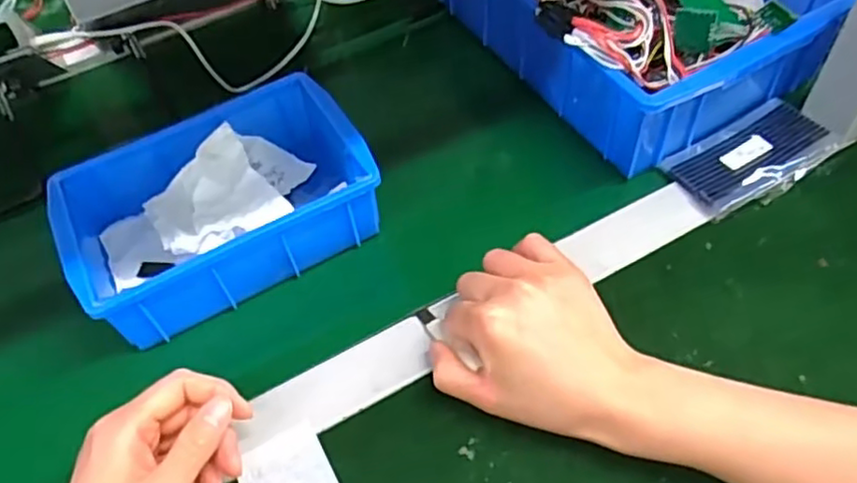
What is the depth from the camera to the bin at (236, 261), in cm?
47.6
